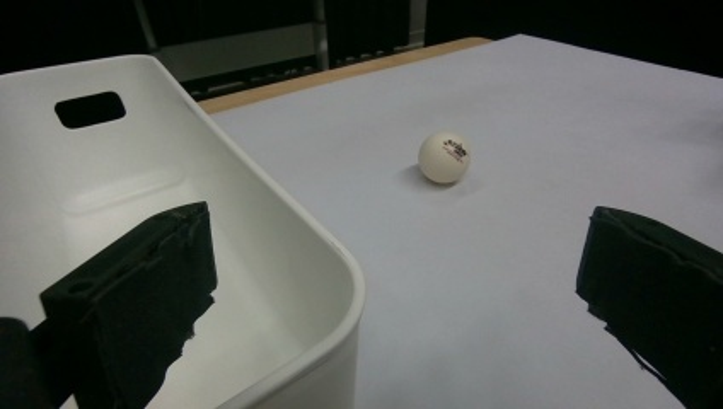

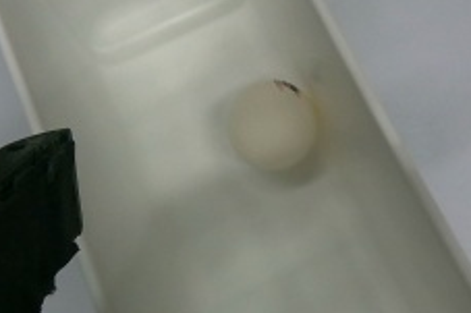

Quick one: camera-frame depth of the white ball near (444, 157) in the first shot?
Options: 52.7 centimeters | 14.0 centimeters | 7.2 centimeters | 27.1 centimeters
27.1 centimeters
